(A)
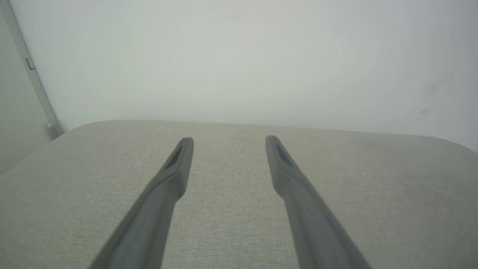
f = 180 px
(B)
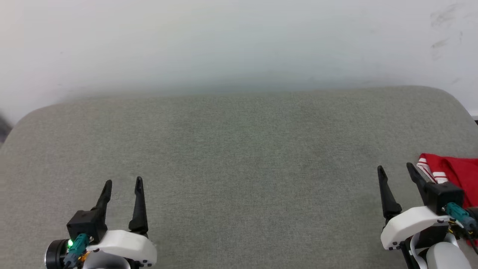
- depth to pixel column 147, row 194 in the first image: 68 millimetres
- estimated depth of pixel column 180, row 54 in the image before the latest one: 573 millimetres
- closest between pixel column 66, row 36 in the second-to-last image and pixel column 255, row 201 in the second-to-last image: pixel column 255, row 201 in the second-to-last image
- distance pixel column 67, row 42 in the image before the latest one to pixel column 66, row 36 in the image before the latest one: 19 millimetres
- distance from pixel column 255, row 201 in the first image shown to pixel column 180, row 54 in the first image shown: 504 millimetres
